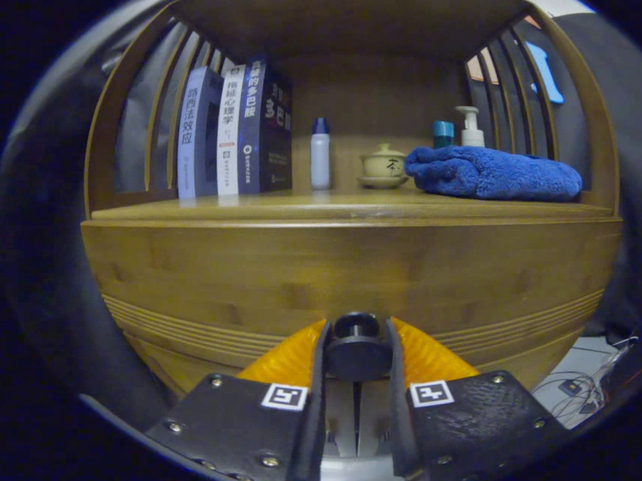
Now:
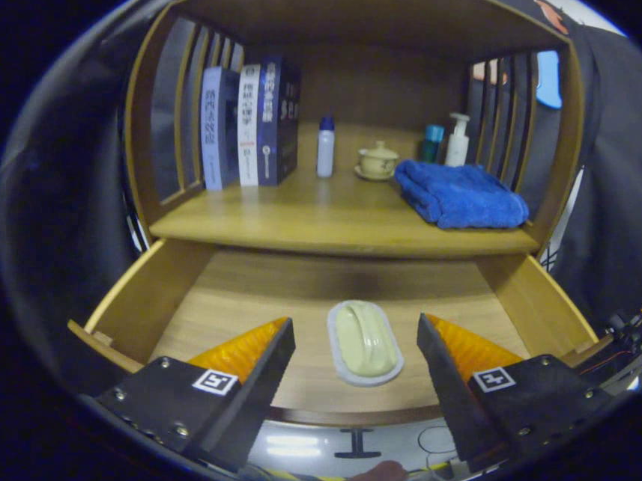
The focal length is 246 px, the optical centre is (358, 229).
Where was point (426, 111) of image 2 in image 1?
[428, 116]
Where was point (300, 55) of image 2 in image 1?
[291, 70]
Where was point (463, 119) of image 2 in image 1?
[471, 110]
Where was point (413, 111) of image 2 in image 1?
[414, 117]
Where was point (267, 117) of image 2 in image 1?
[249, 113]
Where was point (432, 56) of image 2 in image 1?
[421, 61]
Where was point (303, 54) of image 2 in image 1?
[294, 69]
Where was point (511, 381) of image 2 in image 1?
on the gripper
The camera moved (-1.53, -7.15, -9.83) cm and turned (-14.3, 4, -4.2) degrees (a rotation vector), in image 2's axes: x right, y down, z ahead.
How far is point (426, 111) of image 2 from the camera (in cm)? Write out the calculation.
In image 1: (428, 116)
Lens distortion: too large to triangulate
Depth: about 49.4 cm
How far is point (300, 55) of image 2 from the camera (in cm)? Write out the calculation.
In image 1: (291, 70)
Lens distortion: too large to triangulate
Depth: about 39.6 cm
